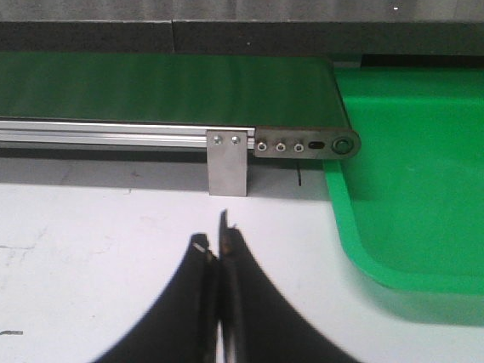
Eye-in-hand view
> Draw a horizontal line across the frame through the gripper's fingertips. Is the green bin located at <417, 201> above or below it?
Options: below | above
above
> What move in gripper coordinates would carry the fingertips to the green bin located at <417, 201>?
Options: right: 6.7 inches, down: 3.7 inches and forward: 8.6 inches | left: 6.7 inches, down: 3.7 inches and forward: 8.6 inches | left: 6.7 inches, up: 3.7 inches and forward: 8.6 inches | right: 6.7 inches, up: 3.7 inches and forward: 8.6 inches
right: 6.7 inches, down: 3.7 inches and forward: 8.6 inches
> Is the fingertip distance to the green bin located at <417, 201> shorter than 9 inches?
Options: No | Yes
No
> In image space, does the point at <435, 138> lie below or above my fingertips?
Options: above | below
above
